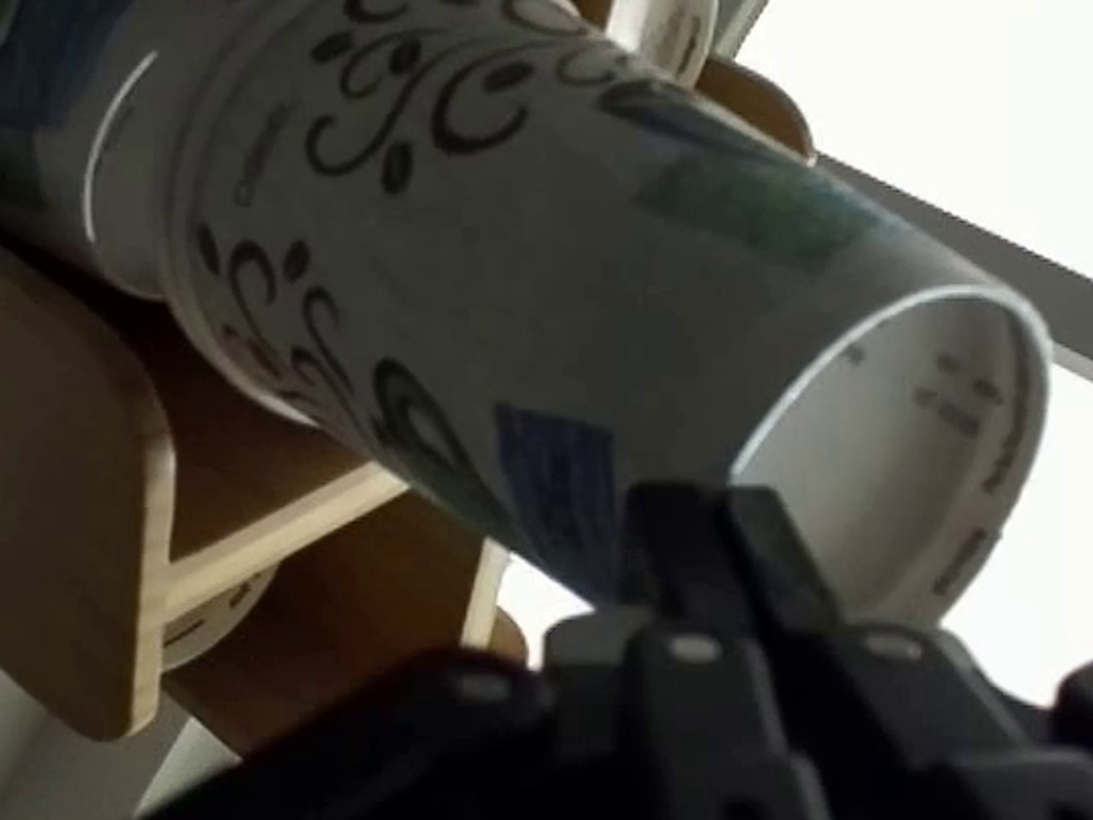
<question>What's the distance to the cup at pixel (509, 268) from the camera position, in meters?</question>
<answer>0.183</answer>
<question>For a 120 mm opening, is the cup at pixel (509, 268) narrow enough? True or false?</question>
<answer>True.</answer>
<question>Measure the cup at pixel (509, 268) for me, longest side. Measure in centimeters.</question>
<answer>12.6</answer>
